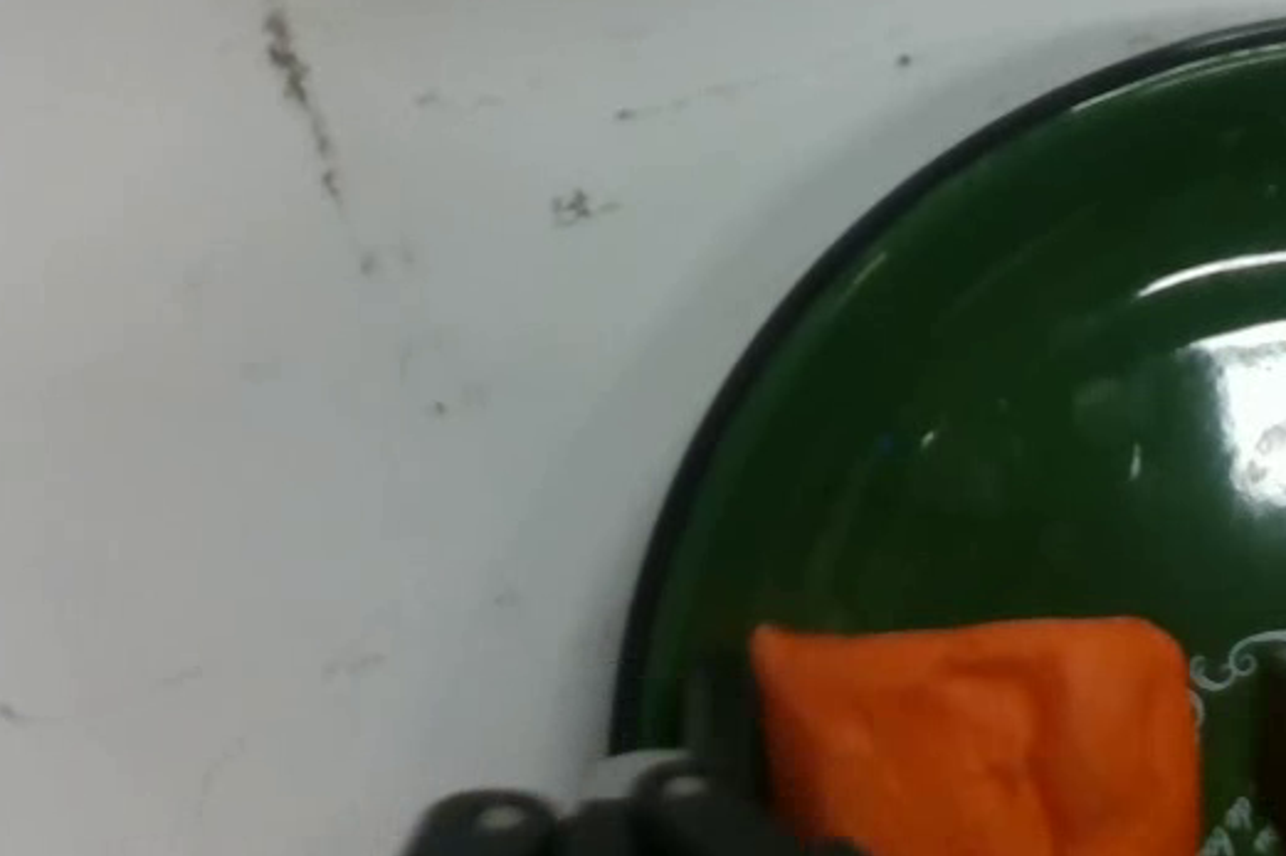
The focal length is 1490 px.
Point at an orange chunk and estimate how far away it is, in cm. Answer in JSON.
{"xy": [976, 773], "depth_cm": 16.6}
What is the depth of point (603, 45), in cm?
26.3
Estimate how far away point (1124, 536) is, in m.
0.230
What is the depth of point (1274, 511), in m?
0.229
